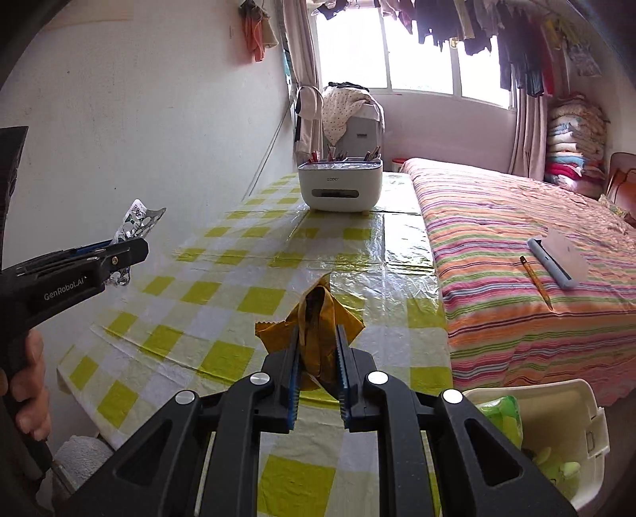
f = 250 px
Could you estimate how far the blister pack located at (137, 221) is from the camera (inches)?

6.8

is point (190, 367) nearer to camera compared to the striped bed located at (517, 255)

Yes

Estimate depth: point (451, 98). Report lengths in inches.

72.2

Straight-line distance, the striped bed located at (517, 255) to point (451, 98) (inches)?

100.3

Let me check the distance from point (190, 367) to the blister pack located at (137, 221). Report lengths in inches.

6.7

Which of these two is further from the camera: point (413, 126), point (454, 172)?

point (413, 126)

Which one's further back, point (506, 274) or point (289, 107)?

point (289, 107)

